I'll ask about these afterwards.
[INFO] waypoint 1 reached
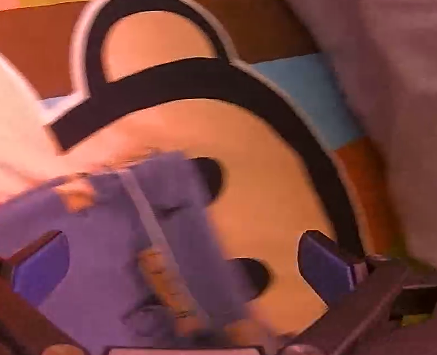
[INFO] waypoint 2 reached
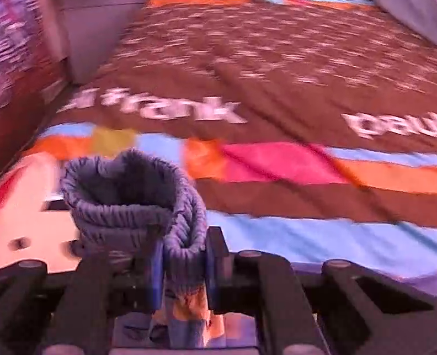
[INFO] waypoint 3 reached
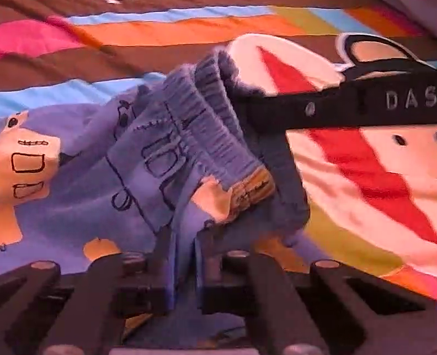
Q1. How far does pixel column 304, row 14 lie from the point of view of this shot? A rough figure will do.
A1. About 50 centimeters.

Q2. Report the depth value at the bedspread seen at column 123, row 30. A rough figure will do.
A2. About 42 centimeters.

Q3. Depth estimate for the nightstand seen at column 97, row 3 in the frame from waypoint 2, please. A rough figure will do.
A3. About 133 centimeters.

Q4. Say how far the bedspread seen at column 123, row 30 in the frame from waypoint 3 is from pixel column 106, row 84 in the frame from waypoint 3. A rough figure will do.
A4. About 11 centimeters.

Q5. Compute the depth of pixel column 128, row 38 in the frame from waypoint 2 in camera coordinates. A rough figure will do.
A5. About 84 centimeters.

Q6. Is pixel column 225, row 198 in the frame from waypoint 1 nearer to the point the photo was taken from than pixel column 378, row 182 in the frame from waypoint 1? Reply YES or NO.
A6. YES.

